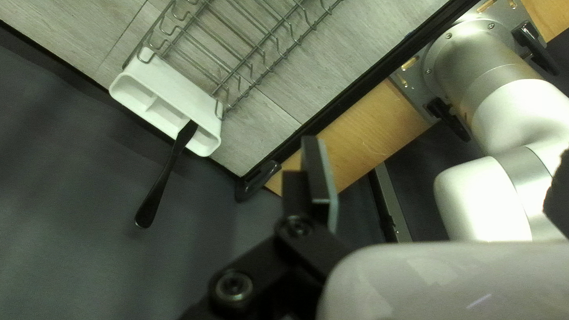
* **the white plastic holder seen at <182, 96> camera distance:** 545 mm
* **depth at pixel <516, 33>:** 536 mm
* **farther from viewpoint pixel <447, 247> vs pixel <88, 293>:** pixel <88, 293>
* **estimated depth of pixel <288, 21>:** 551 mm
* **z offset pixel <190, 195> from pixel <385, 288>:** 566 mm
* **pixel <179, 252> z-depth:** 557 mm
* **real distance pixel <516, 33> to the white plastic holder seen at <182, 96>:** 452 mm
